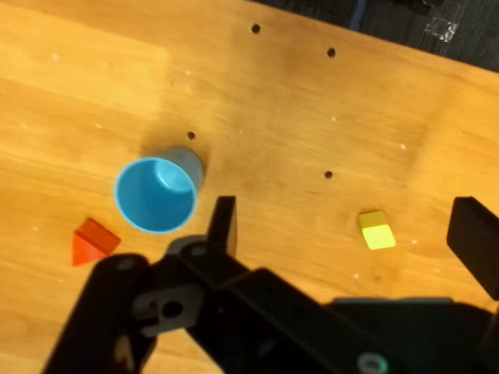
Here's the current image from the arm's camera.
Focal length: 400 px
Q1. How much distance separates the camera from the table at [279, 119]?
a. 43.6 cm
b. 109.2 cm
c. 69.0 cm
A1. a

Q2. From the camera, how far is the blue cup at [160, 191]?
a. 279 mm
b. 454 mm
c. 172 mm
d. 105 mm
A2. b

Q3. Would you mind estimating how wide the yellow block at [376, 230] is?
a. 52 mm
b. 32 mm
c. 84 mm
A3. b

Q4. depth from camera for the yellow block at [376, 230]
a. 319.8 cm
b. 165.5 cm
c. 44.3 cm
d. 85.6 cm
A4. c

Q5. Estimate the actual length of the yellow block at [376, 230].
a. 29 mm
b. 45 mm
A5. b

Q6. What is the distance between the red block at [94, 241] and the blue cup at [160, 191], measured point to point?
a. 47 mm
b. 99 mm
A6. b

